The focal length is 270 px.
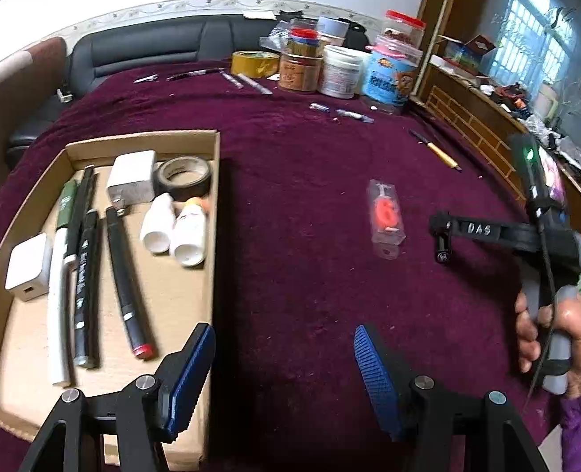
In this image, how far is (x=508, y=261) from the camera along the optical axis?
0.944 ft

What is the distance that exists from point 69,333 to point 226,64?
2.231 ft

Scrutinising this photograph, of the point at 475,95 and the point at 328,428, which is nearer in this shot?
the point at 328,428

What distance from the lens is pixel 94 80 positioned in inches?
40.08

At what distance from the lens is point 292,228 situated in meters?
0.250

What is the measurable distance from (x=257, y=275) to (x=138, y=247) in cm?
10.4

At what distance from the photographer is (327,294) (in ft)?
0.692

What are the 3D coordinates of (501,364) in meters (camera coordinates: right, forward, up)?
(0.210, 0.186, -0.119)

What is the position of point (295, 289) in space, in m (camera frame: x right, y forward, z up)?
(0.004, 0.209, -0.041)

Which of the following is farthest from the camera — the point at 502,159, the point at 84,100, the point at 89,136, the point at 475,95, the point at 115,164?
the point at 475,95

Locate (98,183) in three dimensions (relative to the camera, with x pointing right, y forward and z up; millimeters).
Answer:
(-215, 249, 64)

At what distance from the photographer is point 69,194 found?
217 mm

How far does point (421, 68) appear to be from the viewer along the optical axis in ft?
4.160

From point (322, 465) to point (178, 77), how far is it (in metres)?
0.677

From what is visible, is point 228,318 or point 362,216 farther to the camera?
point 362,216

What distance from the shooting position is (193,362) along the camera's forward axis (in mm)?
83

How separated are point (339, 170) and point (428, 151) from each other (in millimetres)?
230

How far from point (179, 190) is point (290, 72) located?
375 millimetres

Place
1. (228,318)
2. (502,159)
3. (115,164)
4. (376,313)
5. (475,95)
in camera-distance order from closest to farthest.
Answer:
(228,318) < (376,313) < (115,164) < (502,159) < (475,95)

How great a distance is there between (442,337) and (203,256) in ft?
0.690

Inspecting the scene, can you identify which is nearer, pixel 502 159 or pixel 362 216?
pixel 362 216

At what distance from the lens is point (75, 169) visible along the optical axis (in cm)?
26.1

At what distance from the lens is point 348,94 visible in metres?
0.514
